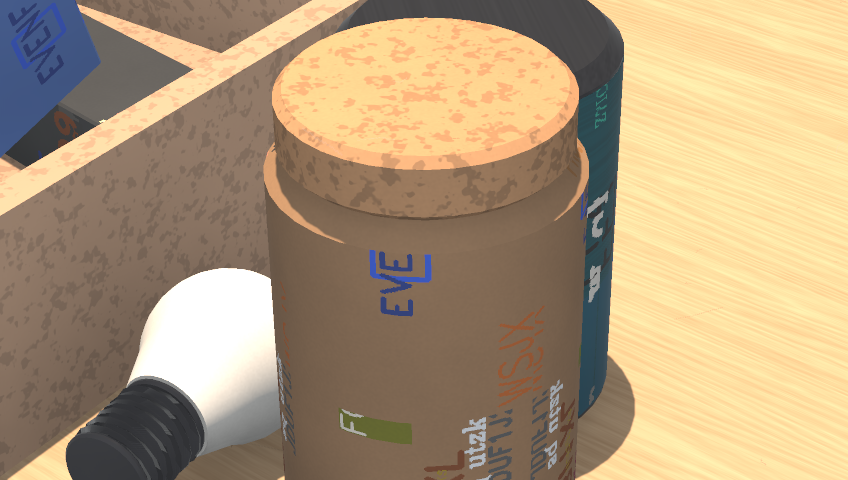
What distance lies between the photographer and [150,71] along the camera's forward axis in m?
0.595

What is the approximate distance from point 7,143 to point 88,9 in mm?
204

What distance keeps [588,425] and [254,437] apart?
0.092 m

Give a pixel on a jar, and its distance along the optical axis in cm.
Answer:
[427,255], 36.4 cm

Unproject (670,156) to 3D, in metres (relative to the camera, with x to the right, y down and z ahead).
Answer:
(0.084, -0.028, 0.620)

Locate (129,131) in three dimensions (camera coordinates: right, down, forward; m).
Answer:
(-0.079, -0.029, 0.488)

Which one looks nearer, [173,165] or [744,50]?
[173,165]

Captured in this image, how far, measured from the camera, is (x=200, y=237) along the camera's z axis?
52.5 cm

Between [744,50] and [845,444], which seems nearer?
[845,444]

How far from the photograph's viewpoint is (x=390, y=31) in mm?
402

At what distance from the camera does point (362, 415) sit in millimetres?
390

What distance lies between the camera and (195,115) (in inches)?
19.89

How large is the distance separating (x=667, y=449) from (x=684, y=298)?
7.2cm

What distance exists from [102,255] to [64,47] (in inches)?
2.53

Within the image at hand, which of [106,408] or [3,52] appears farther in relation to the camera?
[3,52]

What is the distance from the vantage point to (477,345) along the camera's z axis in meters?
0.378

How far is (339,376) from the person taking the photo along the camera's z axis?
388 millimetres

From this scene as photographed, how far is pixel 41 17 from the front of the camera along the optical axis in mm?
496
